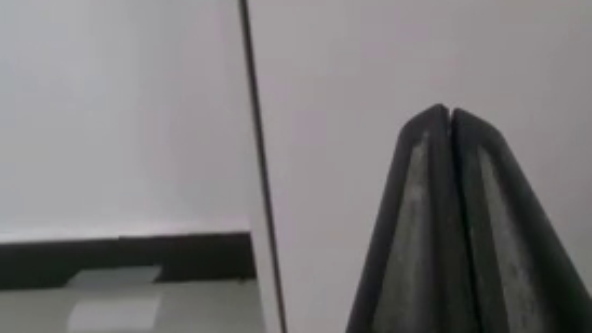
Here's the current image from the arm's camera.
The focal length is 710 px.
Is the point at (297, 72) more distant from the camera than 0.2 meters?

Yes.

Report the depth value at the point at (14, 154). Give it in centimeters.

Approximately 82.1 centimeters.

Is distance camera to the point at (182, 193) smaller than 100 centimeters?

Yes.

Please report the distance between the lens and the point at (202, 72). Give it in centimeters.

Around 74.8 centimeters.

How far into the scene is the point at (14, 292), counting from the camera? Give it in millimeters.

About 956 millimeters from the camera.

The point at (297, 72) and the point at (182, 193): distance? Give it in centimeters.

Looks like 55.2 centimeters.

